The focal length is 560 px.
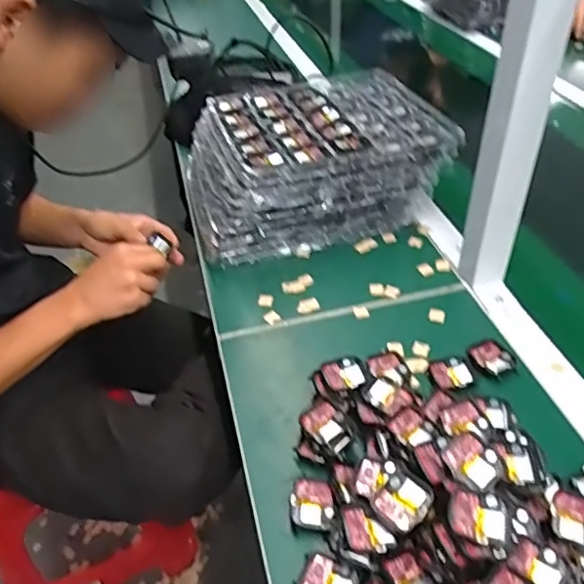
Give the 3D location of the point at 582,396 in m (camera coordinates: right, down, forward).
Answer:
(0.281, 0.101, 0.542)

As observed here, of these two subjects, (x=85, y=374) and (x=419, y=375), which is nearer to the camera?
(x=419, y=375)

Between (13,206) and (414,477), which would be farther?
(13,206)

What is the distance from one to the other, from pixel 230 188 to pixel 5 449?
0.433m

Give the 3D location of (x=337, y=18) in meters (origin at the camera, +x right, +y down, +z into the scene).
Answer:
(0.193, -1.166, 2.382)

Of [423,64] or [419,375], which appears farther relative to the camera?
[423,64]

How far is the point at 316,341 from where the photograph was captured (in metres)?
0.631

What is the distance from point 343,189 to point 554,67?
27.1 centimetres

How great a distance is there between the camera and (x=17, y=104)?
616mm

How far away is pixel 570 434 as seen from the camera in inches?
19.64

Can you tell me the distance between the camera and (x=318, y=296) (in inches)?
26.37

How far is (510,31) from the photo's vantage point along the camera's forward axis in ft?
1.622

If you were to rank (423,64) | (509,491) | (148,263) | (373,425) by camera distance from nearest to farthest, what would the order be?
1. (509,491)
2. (373,425)
3. (148,263)
4. (423,64)

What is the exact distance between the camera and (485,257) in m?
0.627

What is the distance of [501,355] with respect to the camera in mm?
571

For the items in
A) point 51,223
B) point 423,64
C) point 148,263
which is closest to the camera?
point 148,263

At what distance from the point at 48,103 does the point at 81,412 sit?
0.359m

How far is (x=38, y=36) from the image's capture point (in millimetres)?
549

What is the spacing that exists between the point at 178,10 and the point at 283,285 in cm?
156.4

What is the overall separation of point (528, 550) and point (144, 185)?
190.1 cm

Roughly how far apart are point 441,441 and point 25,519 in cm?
76.9

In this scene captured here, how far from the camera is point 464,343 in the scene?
609mm

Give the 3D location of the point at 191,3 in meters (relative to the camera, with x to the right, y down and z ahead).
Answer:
(-0.338, -0.975, 1.891)
